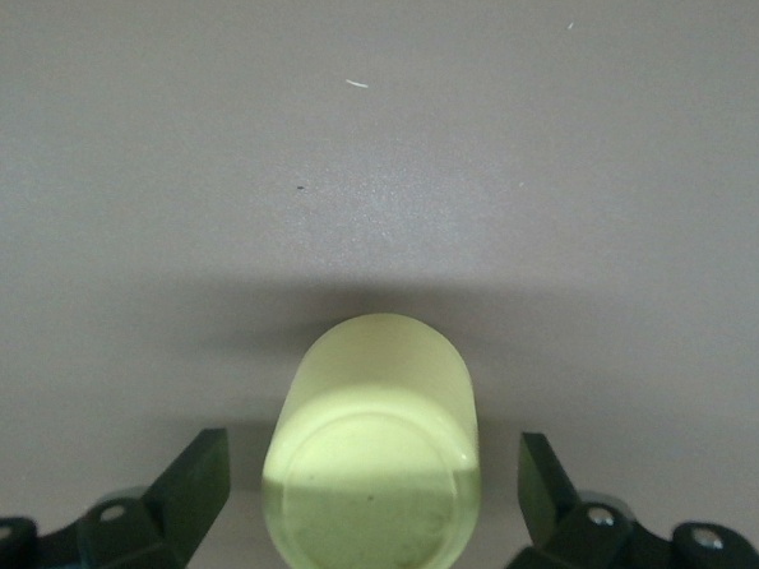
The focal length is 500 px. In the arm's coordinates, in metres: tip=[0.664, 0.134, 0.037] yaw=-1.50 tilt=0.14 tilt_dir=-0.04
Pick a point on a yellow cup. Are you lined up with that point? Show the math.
Yellow cup: at (373, 463)
Where the gripper would land: (378, 444)
Offset right in the image ≈ 0.000 m
Offset up in the image ≈ 0.010 m, ignoring height (the point only appears below the landing spot because of the viewpoint)
Image right, in the arm's axes = (cos(yaw), sin(yaw)) = (cos(-1.50), sin(-1.50)) = (0.071, -0.997)
Image up, in the arm's axes = (-sin(yaw), cos(yaw)) = (0.997, 0.071)
Move = offset right · image right + offset up · image up = 0.000 · (0.071, -0.997) + 0.010 · (0.997, 0.071) = (0.010, 0.001) m
New position = tip + move = (0.664, 0.134) + (0.010, 0.001) = (0.674, 0.135) m
Distance to move = √(0.010² + 0.001²) = 0.010 m
Lined up (within 0.02 m)? 0.010 < 0.02, so yes
